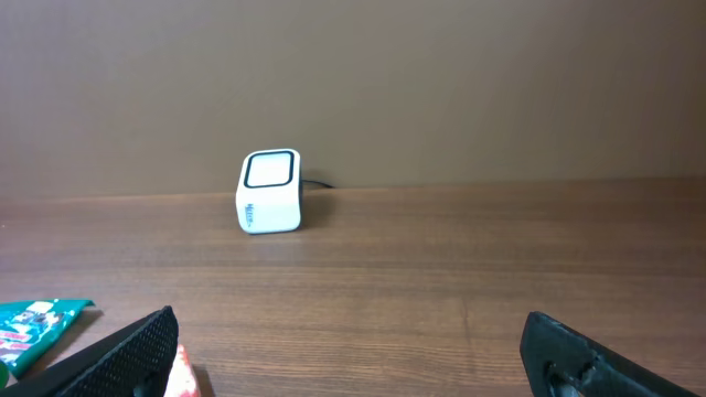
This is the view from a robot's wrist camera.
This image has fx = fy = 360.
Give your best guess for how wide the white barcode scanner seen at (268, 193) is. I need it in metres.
0.094

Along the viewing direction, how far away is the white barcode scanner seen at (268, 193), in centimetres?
50.2

